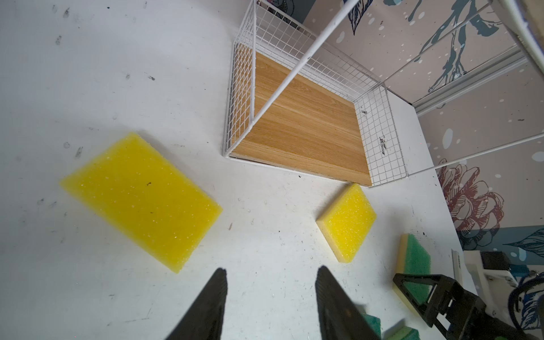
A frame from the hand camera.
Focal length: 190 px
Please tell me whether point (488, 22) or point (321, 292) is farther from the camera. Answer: Point (488, 22).
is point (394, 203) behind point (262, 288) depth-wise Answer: Yes.
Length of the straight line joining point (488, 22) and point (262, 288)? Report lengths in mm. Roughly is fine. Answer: 782 millimetres.
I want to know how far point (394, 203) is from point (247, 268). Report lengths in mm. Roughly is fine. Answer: 371 millimetres.
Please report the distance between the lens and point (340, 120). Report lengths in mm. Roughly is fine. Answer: 394 millimetres.
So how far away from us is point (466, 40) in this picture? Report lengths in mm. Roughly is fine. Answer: 526 millimetres.
